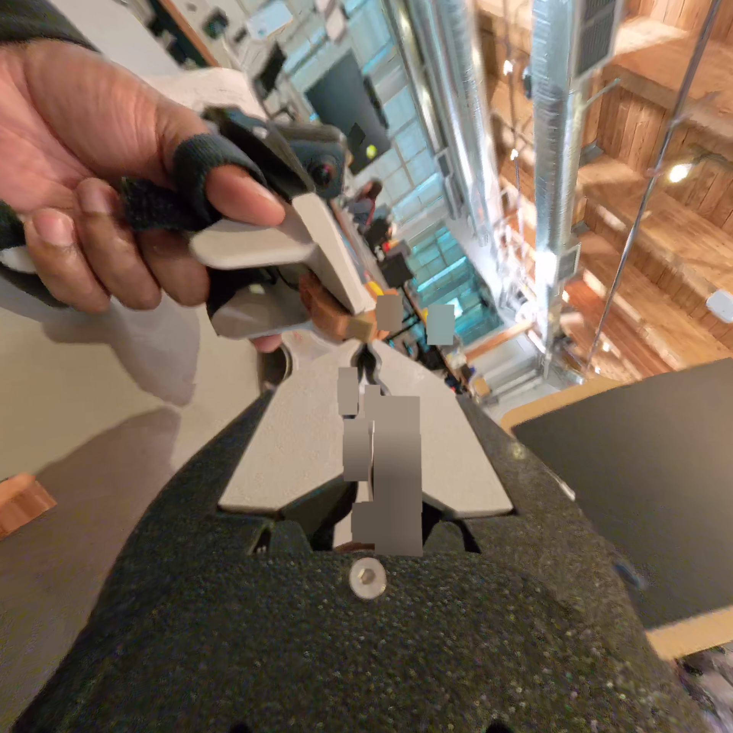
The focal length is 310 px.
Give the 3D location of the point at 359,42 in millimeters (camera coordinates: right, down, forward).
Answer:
(-112, -5147, 4881)

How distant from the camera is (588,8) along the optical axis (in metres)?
1.910

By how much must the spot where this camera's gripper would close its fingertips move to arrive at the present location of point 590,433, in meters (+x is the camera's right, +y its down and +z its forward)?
(0.366, 0.119, 0.358)

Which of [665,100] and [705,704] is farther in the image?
[665,100]

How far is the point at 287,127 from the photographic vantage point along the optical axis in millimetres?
202

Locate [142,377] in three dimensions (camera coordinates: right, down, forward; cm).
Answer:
(-13.0, 0.7, 17.8)

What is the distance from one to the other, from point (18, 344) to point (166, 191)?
9.4 centimetres

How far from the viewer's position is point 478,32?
12.692 feet

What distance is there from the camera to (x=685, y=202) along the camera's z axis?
291.2 cm

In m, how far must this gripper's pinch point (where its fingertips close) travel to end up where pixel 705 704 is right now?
3.367

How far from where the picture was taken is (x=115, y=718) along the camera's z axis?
3.7 cm

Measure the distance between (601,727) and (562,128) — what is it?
3731 millimetres

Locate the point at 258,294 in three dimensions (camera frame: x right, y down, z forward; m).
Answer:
(-0.060, -0.040, 0.172)

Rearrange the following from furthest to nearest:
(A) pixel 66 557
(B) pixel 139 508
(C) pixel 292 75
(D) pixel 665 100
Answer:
(C) pixel 292 75 → (D) pixel 665 100 → (B) pixel 139 508 → (A) pixel 66 557

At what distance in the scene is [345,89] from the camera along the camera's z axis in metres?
4.082

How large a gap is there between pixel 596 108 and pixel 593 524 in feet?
14.519

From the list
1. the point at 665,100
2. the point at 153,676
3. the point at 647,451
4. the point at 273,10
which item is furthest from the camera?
the point at 665,100

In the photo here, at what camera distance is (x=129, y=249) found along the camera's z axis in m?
0.136

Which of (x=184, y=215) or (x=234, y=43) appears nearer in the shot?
(x=184, y=215)

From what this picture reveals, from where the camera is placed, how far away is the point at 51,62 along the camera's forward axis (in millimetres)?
121

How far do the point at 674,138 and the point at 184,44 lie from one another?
366.5 centimetres

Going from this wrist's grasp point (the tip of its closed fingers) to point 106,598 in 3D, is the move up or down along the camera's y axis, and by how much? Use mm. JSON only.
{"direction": "down", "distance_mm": 48}

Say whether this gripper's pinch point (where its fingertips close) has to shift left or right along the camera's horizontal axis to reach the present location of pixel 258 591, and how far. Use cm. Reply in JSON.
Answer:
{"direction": "left", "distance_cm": 1.7}

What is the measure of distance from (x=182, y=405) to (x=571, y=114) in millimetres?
3657

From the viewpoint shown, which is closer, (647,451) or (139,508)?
(139,508)

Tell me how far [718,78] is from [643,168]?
1188 mm

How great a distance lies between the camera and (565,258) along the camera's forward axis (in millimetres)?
4008
